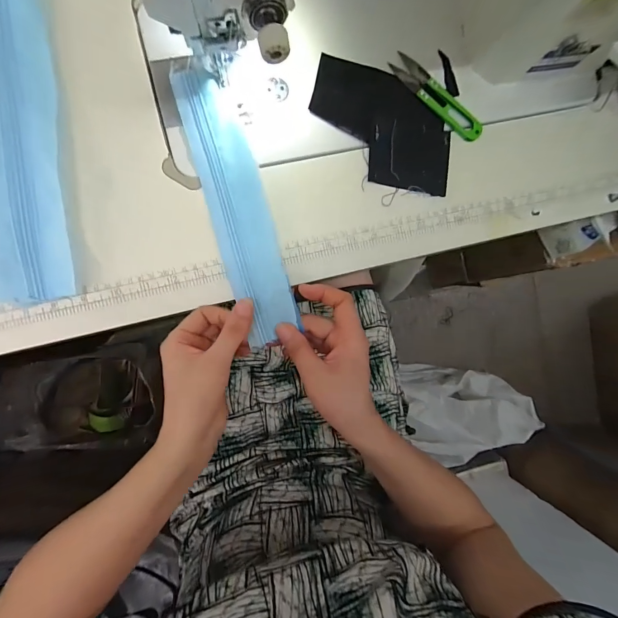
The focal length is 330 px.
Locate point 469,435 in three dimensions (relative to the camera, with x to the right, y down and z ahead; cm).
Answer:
(44.2, 34.8, 90.6)

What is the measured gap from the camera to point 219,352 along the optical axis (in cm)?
27.7

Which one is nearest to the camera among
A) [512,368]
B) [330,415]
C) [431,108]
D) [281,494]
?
[330,415]

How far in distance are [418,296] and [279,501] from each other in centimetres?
80.4

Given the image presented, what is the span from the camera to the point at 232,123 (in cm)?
32.0

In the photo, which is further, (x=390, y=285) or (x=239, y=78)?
(x=390, y=285)

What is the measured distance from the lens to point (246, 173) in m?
0.319

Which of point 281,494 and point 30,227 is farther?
point 281,494

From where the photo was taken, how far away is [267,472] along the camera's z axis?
408 millimetres

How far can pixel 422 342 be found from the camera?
42.53 inches

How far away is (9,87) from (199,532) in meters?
0.508

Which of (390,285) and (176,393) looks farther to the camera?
(390,285)

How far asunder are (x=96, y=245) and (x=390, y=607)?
1.226ft

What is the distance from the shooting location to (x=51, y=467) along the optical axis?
72.2 cm

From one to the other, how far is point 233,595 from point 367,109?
1.482 ft

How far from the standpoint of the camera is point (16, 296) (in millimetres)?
293

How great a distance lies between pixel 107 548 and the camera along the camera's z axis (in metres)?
0.263

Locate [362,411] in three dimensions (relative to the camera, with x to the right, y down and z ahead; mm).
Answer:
(49, 94, 304)

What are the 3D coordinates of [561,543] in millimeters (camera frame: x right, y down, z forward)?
(619, 573, 805)

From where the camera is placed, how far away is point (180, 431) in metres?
0.258

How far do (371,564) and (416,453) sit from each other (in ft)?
0.351

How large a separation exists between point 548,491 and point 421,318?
0.604 meters

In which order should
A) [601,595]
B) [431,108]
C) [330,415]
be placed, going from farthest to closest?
1. [601,595]
2. [431,108]
3. [330,415]
